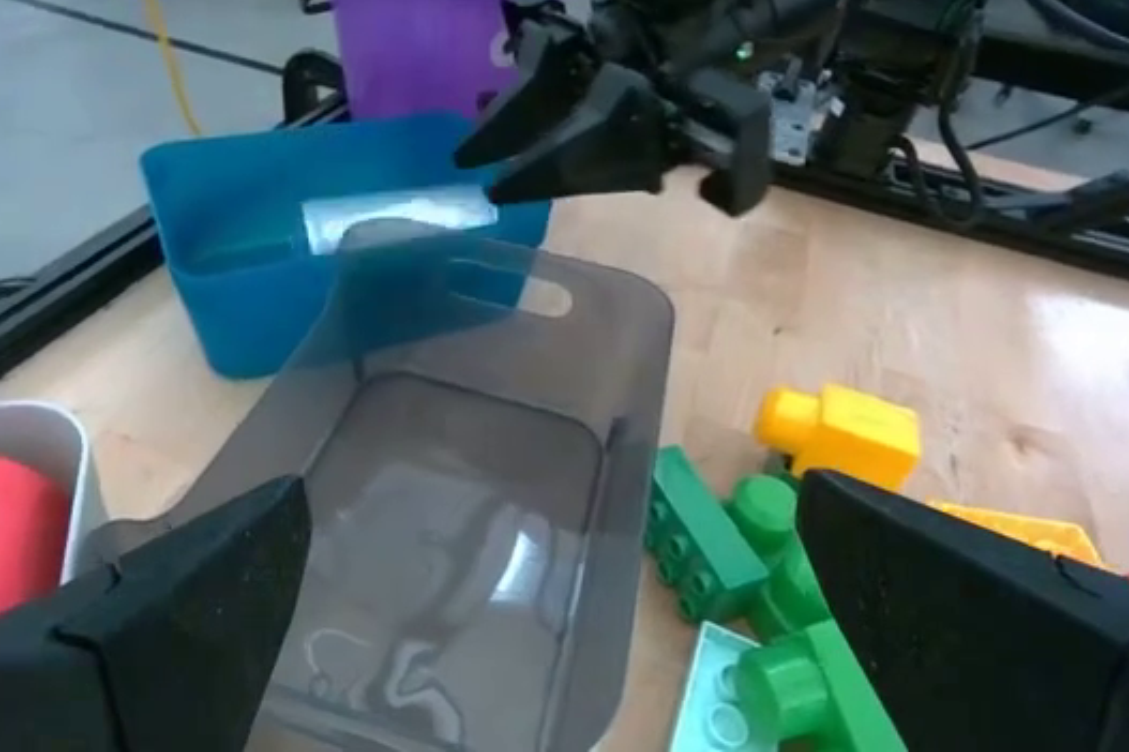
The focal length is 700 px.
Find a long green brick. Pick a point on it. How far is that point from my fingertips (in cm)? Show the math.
Where the fingertips would meet: pixel (549, 496), depth: about 11.0 cm
Long green brick: pixel (710, 566), depth: about 24.4 cm
Ahead = object depth - fingertip depth = 24.4 - 11.0 = 13.4 cm
Right of the fingertips: about 6.9 cm
Down from the fingertips: about 4.9 cm
Total distance = sqrt(ahead^2 + right^2 + down^2) = sqrt(13.4^2 + 6.9^2 + 4.9^2) = 15.8 cm
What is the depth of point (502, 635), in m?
0.25
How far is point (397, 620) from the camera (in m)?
0.25
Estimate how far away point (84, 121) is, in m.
2.31
